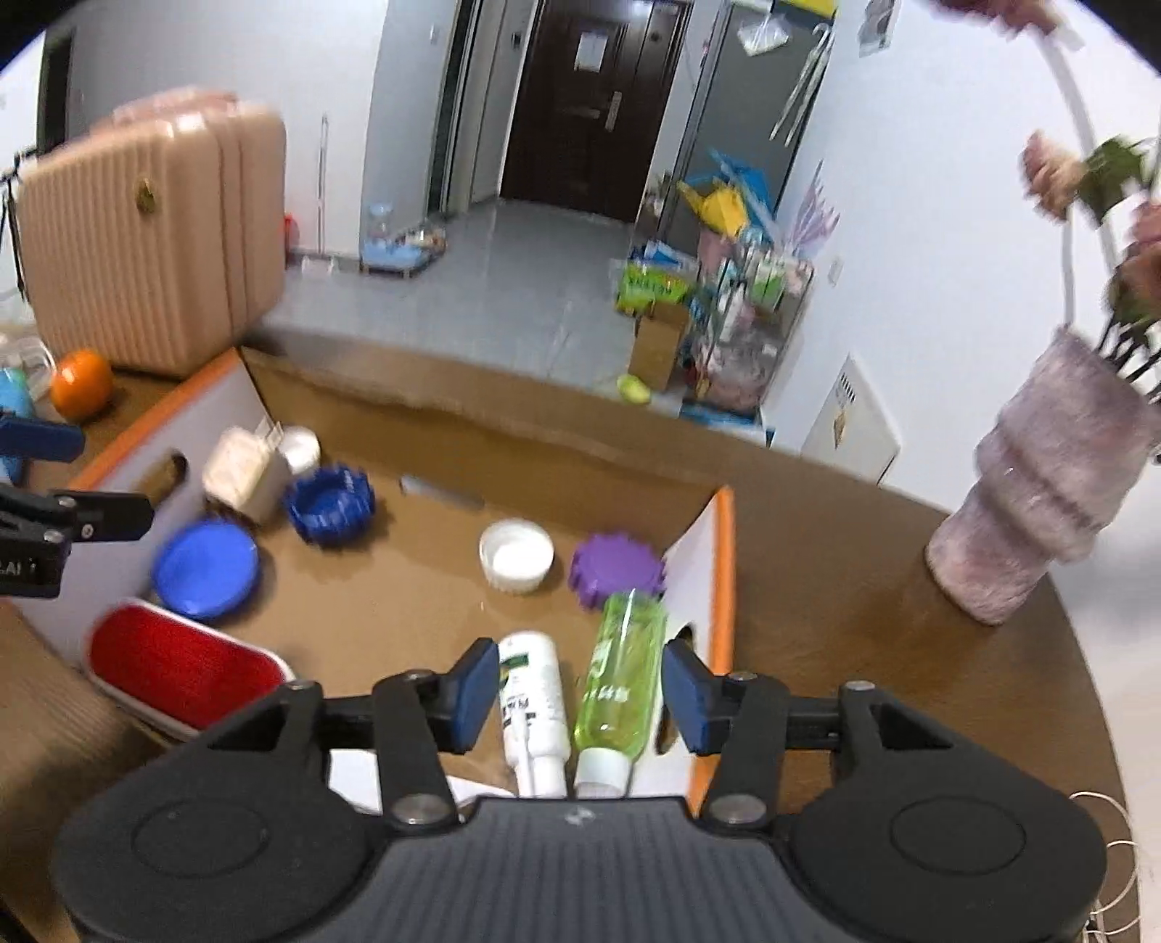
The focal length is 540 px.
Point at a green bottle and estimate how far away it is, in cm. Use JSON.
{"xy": [614, 718], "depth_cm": 22.7}
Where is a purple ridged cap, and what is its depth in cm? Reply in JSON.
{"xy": [610, 564], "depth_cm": 30.7}
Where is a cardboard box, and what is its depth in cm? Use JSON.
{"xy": [662, 326], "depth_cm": 190.2}
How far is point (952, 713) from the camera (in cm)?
29.4
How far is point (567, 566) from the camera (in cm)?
32.2
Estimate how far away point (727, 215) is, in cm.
201.4
